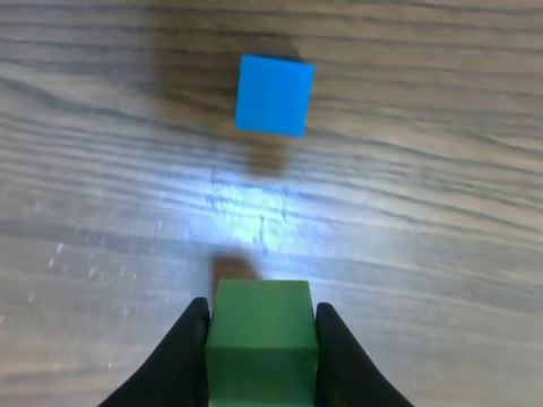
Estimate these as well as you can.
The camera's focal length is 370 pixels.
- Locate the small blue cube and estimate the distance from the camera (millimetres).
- (274, 95), 138 millimeters
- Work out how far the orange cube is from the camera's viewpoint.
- Not found.
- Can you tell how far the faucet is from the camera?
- Not in the image.
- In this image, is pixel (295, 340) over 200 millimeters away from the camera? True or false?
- False.
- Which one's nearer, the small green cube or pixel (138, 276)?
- The small green cube.
